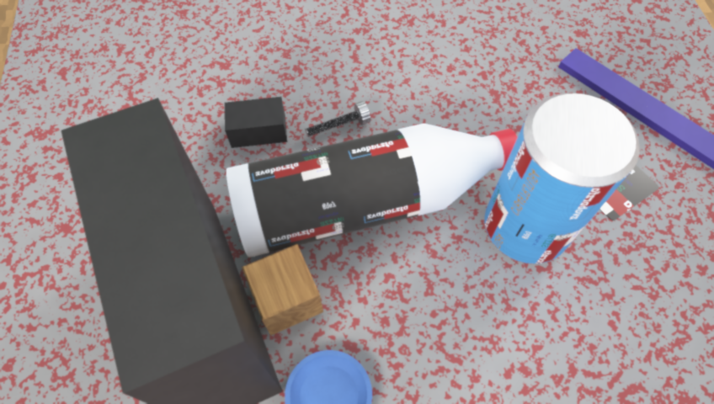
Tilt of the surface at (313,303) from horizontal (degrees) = 90
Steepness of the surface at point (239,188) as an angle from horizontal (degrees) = 0
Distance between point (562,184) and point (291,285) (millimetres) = 178
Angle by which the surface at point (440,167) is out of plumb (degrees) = 58
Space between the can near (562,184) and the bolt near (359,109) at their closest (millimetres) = 119
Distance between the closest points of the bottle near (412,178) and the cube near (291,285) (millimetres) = 5
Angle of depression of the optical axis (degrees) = 62
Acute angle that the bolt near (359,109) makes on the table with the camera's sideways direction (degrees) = 24
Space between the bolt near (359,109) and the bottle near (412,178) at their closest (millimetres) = 39
